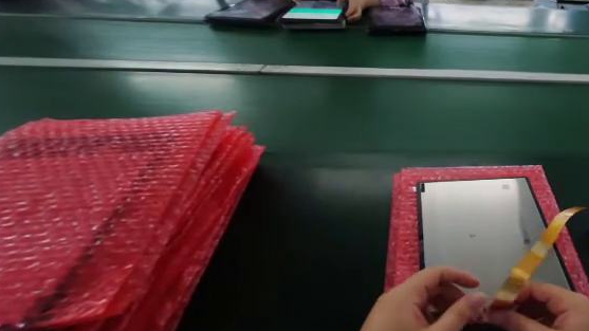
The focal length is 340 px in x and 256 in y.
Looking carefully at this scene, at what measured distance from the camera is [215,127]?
1.529ft

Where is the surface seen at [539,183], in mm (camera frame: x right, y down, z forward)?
(298, 35, 360)

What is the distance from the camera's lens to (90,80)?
1448mm

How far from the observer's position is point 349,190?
1323mm

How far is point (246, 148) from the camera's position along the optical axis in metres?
0.48

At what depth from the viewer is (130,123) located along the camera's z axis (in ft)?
1.62

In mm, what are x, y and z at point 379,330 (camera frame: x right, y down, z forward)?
(54, 151, 238)

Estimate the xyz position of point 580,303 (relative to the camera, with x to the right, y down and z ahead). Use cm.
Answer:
(20.5, 14.7, 20.0)

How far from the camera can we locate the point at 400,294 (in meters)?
0.25

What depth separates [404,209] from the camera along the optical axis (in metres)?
0.40

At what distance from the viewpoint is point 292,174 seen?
135.6 centimetres

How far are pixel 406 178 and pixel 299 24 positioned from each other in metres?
0.73

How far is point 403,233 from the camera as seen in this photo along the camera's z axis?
1.234 feet
